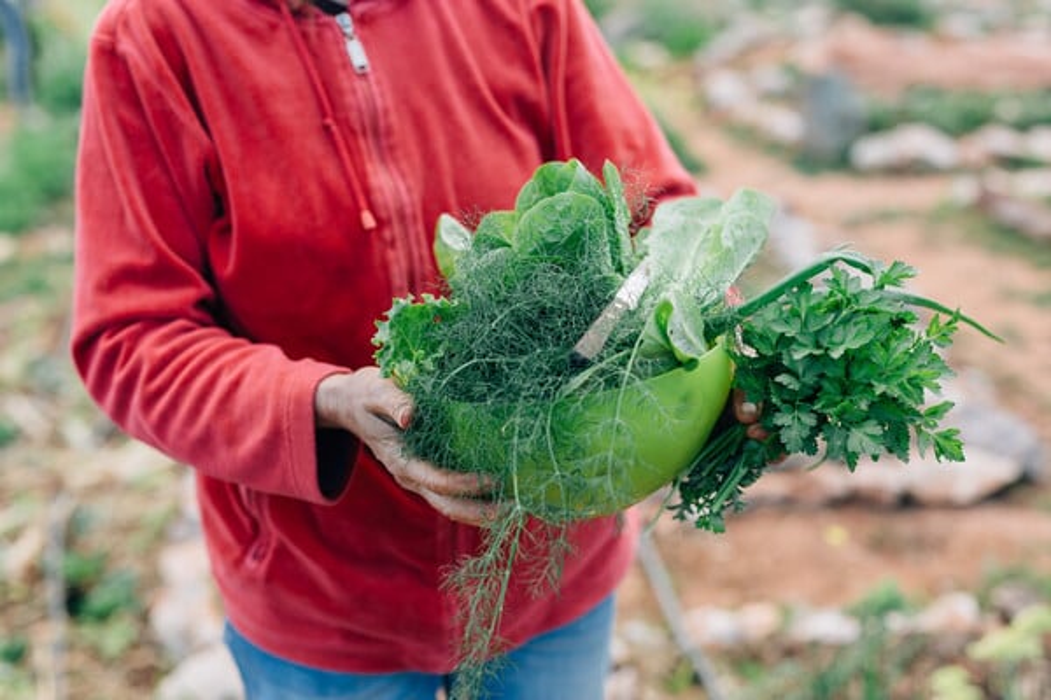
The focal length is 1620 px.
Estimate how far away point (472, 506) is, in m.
1.351
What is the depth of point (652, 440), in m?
1.311
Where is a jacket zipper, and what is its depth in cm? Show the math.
Location: (380, 153)
Endpoints: (345, 13), (412, 286)
Apparent size = √((412 - 345)² + (286 - 13)²) = 281 px
Physical size ≈ 26.1 cm
Depth = focal length · physical size / apparent size = 1620 · 26.1 / 281 = 150.5 cm
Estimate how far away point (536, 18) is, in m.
1.573
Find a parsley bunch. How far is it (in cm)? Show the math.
Location: (829, 378)
Endpoints: (671, 508), (934, 301)
Apparent size = √((934 - 671)² + (508 - 301)²) = 335 px
Physical size ≈ 27.2 cm
Depth = focal length · physical size / apparent size = 1620 · 27.2 / 335 = 131.5 cm
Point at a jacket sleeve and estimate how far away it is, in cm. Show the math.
Location: (170, 289)
Endpoints: (93, 37), (254, 489)
Apparent size = √((254 - 93)² + (489 - 37)²) = 480 px
Physical size ≈ 42.5 cm
Depth = focal length · physical size / apparent size = 1620 · 42.5 / 480 = 143.4 cm
